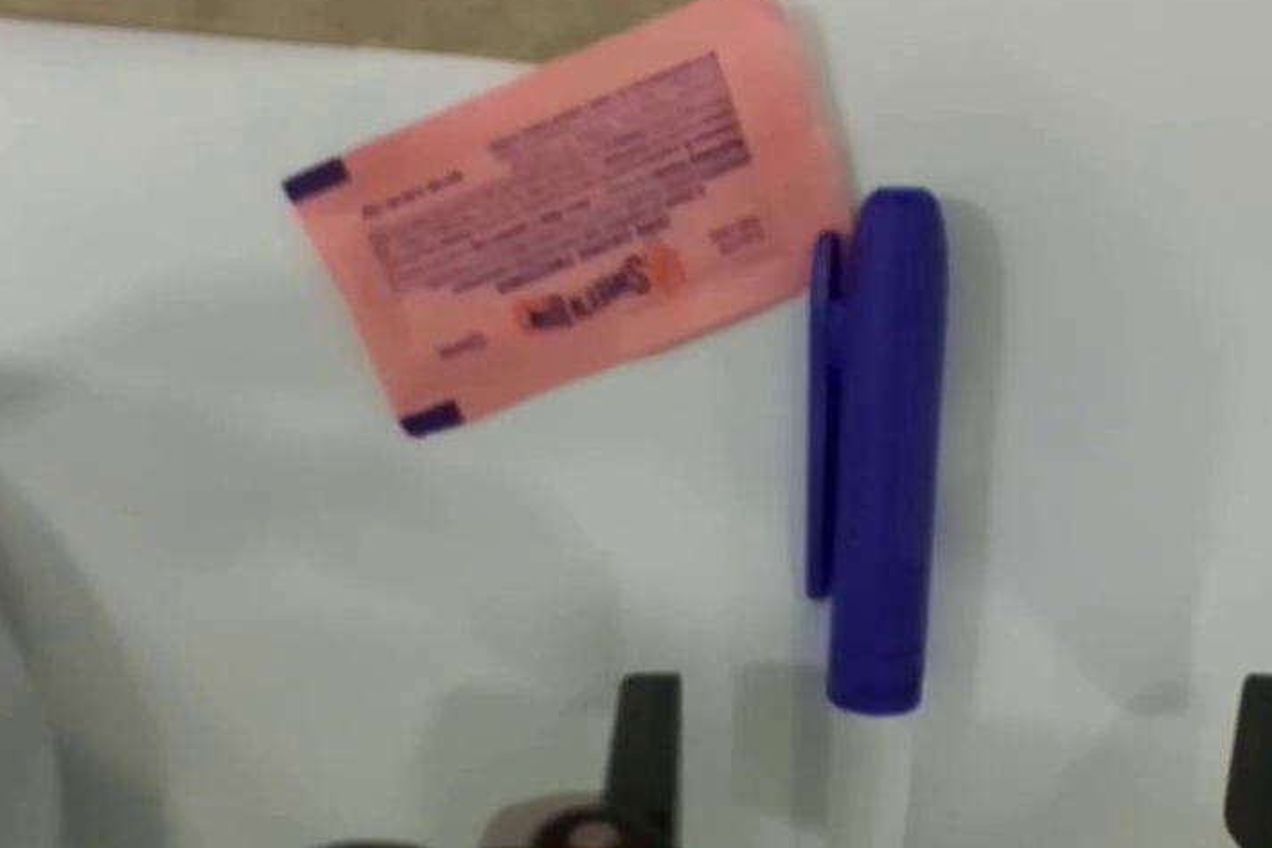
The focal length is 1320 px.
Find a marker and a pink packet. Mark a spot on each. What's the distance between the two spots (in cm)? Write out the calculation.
Marker: pixel (883, 282), depth ~ 15.1 cm
Pink packet: pixel (595, 211), depth ~ 15.6 cm
Difference across the image ~ 3.5 cm
Depth difference = 15.6 - 15.1 = 0.5 cm
Straight-line distance = sqrt(difference across the image**2 + depth difference**2) = sqrt(3.5**2 + 0.5**2) = 3.5 cm
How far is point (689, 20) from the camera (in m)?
0.150
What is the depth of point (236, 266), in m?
0.160
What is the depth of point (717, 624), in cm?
17.6
